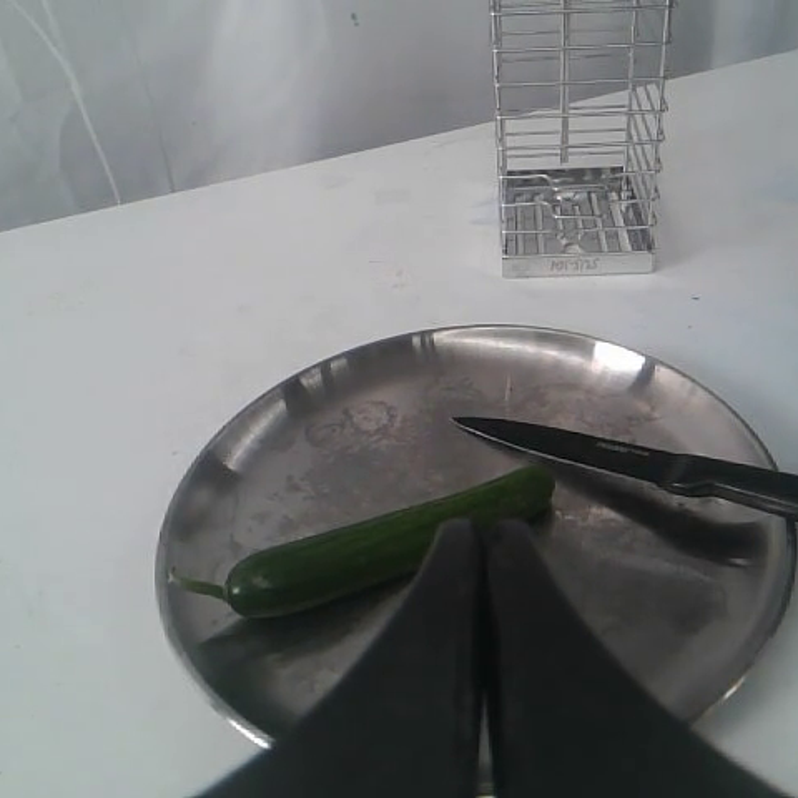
For someone standing in front of the camera and facing it, is the blade to their right or left?
left
If the image were mistakenly rotated 180 degrees, which side of centre would the blade land on, left or right?
left
